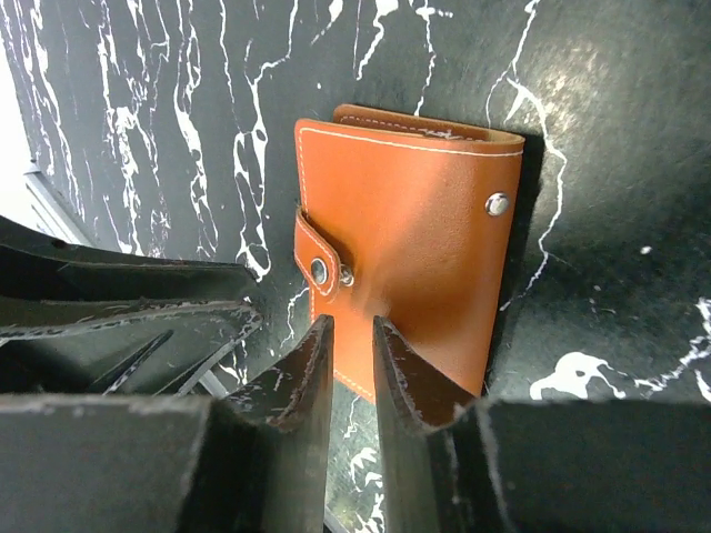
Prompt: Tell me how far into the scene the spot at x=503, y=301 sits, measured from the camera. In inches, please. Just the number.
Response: 5.4

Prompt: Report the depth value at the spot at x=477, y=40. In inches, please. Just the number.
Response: 4.5

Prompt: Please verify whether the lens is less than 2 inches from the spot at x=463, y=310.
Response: No

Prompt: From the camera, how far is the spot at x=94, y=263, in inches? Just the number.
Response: 7.0

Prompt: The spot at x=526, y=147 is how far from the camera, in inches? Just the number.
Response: 4.6

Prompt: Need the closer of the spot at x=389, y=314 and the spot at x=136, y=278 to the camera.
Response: spot at x=389, y=314

